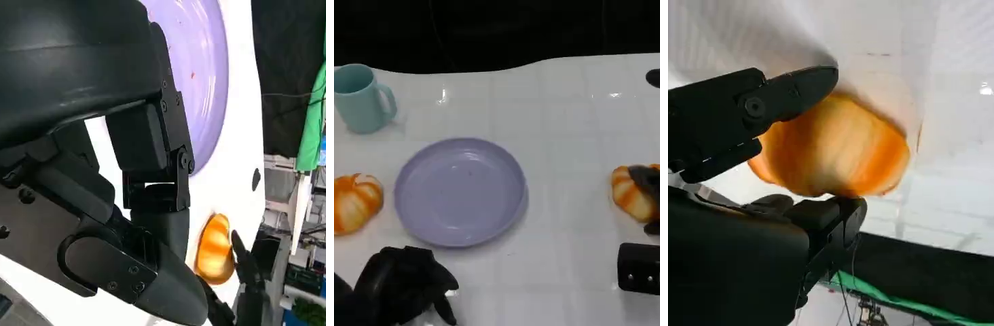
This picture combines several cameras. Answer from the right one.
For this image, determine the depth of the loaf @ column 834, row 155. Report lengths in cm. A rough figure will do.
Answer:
13 cm
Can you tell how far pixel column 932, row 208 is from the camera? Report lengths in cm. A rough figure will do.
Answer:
28 cm
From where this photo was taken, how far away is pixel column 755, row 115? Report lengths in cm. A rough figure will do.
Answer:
8 cm
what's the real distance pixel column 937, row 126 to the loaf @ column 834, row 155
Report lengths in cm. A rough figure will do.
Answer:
6 cm
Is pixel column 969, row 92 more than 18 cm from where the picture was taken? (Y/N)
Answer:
N
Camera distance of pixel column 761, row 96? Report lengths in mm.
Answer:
84 mm
